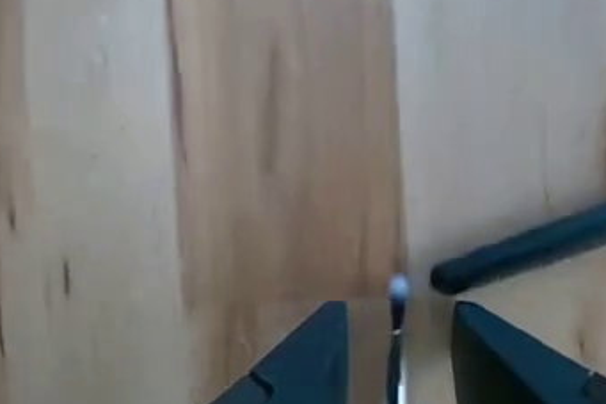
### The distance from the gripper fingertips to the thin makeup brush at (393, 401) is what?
0.6 inches

